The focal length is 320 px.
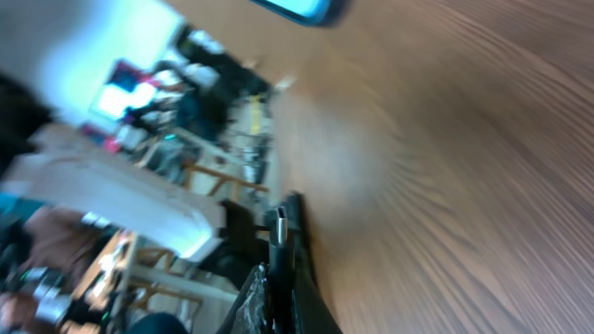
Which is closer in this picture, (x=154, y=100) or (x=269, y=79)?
(x=269, y=79)

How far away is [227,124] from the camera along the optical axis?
3561 millimetres

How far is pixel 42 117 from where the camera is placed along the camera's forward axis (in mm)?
285

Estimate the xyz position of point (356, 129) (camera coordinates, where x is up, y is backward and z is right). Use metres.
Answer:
(0.063, -0.533, 0.099)

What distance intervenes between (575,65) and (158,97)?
10.588ft

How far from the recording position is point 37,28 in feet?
10.03

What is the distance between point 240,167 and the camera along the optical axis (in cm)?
329.1

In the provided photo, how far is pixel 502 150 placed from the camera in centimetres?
32.4

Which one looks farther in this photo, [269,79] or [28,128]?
[269,79]

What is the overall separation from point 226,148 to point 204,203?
3.24m

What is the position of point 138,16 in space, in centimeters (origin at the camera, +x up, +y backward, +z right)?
(158.2, -327.0, -166.4)

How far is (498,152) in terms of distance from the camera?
326mm

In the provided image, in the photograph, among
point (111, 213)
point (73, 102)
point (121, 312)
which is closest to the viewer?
point (111, 213)

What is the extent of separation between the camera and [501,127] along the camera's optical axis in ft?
1.10

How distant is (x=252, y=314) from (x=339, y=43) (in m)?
0.74

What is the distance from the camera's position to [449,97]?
1.334 ft

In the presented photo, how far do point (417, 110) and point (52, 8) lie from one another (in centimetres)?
395.7

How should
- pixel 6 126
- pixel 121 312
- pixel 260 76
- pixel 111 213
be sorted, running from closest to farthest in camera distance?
pixel 6 126
pixel 111 213
pixel 260 76
pixel 121 312

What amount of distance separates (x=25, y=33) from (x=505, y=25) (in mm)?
4115

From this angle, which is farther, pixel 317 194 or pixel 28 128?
pixel 317 194

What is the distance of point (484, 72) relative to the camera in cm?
38.2

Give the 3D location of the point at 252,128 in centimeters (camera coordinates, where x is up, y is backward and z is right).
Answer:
(42.6, -348.4, -49.1)

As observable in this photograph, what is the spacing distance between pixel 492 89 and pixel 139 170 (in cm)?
40.0
